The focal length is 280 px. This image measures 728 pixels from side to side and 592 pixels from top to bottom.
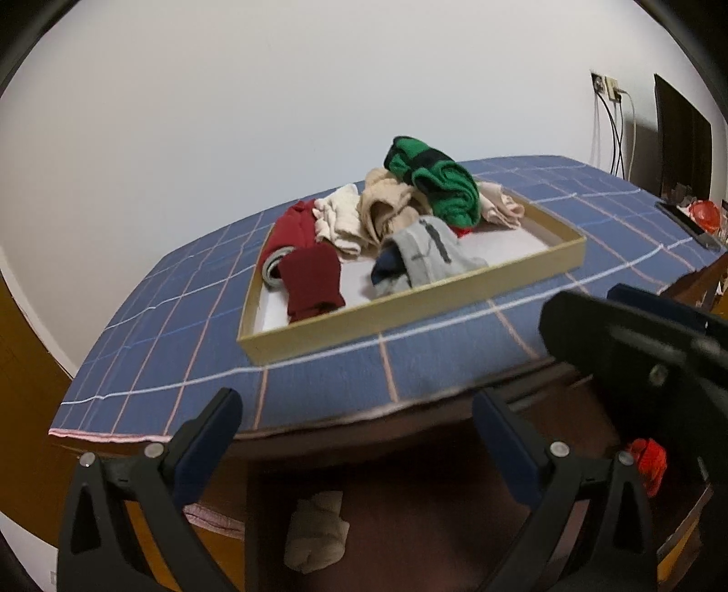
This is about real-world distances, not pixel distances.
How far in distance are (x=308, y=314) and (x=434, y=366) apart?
111mm

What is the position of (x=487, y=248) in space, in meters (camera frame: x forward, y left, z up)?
(0.261, -0.133, 0.065)

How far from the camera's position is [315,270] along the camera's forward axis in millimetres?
241

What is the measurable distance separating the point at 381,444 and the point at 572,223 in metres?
0.369

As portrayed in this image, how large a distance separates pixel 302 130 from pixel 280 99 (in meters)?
0.091

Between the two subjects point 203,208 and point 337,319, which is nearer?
point 337,319

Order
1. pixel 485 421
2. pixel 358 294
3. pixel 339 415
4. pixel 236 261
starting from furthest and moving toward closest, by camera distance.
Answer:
pixel 236 261 → pixel 358 294 → pixel 339 415 → pixel 485 421

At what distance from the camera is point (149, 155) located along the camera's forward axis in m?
0.450

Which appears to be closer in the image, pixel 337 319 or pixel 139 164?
pixel 337 319

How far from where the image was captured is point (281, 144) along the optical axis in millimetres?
517

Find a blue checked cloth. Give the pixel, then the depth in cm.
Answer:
(150, 328), 33.2 cm

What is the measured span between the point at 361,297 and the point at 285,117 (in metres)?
0.489

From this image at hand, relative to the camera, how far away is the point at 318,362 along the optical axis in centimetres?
20.5

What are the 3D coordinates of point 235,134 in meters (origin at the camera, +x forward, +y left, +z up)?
(0.480, 0.269, 0.390)

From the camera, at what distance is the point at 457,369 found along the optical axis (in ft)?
0.553

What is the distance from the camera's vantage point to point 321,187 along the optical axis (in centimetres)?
59.4

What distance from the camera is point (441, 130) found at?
0.533 meters

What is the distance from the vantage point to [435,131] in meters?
0.533
